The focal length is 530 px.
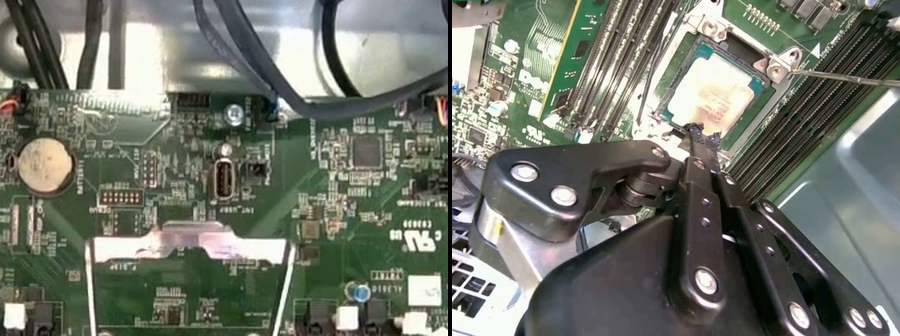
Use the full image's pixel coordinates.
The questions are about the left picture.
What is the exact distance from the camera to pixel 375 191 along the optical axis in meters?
0.213

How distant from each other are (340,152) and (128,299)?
99mm

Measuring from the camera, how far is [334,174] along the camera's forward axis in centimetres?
21.1

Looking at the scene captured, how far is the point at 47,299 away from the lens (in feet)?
0.609

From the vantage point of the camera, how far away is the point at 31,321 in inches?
6.96

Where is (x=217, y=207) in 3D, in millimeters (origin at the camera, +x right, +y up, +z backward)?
(-3, -15, -202)

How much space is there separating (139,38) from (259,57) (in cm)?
7.6

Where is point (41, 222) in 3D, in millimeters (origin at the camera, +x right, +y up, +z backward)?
(-68, -20, -191)

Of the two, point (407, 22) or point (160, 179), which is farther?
point (407, 22)

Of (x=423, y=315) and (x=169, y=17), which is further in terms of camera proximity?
(x=169, y=17)

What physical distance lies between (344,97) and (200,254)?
0.082m

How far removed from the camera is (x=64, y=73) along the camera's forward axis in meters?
0.214

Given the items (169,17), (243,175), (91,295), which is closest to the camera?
(91,295)

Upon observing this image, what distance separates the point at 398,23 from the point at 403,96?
47 mm

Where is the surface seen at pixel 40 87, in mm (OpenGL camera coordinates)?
(-73, 32, -209)

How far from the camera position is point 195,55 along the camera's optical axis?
0.226 metres

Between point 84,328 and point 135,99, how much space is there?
0.089 meters

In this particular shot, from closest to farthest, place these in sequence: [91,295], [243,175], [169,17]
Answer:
1. [91,295]
2. [243,175]
3. [169,17]

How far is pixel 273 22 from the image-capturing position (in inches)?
9.22

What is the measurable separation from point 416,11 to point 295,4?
0.172 feet

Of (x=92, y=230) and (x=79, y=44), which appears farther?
(x=79, y=44)

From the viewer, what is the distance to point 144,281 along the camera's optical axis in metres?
0.193

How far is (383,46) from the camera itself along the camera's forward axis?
0.783 ft
